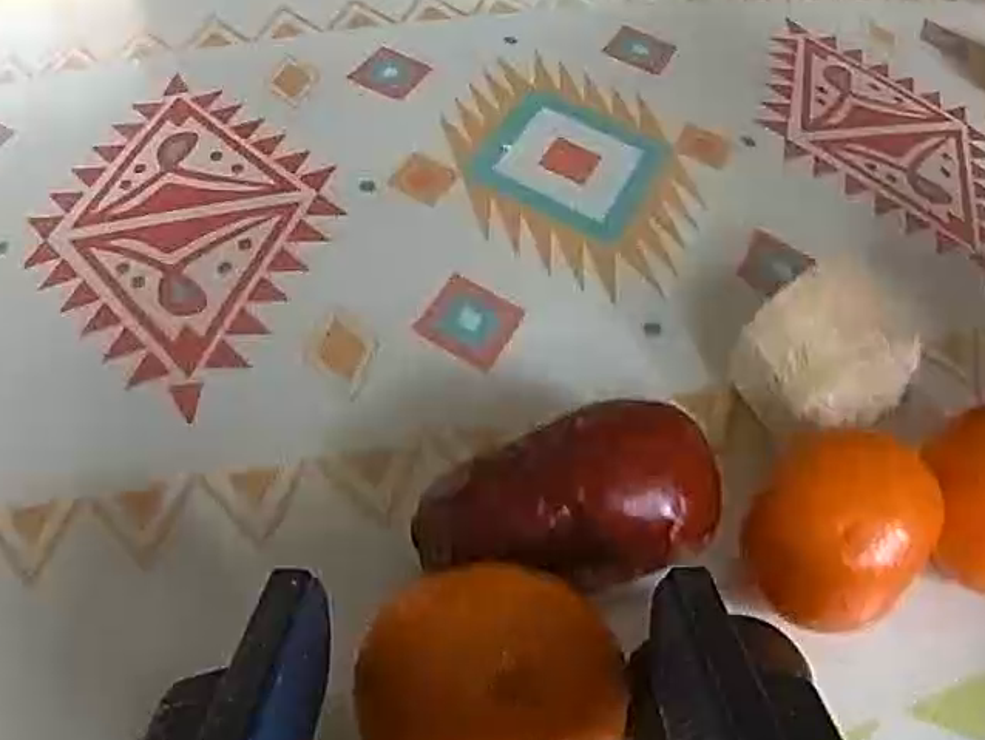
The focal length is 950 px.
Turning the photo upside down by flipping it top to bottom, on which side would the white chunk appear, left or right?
right
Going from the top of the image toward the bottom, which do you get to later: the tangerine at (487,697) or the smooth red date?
the tangerine
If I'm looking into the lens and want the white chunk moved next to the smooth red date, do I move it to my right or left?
right
